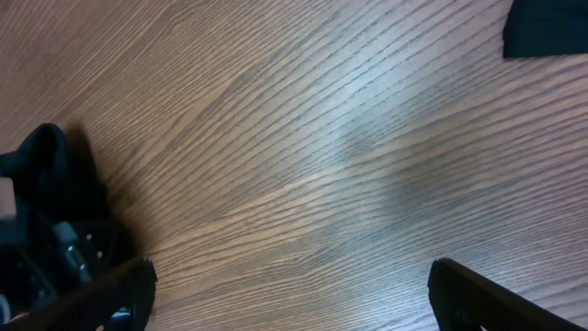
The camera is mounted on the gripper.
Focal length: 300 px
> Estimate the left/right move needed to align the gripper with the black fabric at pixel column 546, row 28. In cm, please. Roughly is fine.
18 cm right, more or less.
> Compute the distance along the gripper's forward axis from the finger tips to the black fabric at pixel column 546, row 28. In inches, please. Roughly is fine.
Around 6 in forward.
